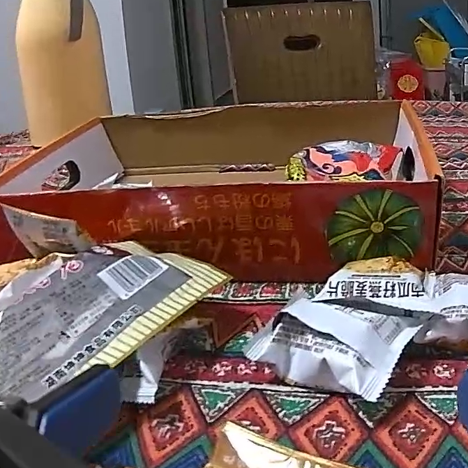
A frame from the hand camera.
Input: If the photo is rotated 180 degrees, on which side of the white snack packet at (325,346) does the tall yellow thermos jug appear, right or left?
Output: right
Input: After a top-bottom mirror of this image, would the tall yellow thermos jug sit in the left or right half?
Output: left
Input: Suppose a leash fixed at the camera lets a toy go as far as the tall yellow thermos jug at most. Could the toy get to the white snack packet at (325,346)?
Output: yes
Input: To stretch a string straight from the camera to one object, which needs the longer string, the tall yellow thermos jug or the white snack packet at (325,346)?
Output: the tall yellow thermos jug
